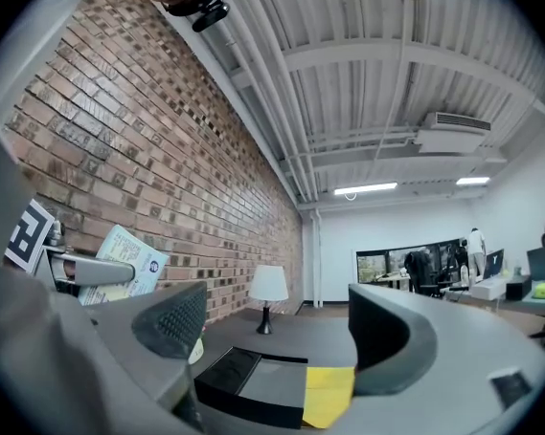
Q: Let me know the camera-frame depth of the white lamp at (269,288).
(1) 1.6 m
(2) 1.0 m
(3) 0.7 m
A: 3
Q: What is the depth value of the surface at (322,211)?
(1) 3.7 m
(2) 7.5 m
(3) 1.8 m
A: 1
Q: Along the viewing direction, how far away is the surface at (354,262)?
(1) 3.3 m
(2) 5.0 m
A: 1
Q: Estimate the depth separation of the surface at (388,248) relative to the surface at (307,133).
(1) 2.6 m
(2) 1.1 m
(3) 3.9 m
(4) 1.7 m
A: 2
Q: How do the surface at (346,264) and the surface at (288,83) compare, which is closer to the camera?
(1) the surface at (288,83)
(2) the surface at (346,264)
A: 1
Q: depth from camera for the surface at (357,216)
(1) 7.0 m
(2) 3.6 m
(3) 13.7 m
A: 2
